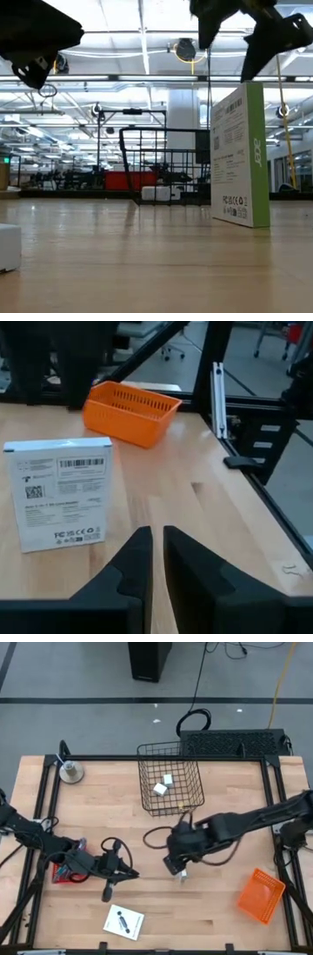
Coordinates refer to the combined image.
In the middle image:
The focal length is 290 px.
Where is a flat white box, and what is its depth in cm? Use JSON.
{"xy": [60, 492], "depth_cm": 25.3}
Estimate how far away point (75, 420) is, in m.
0.521
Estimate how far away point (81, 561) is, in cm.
28.1
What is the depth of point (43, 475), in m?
0.239
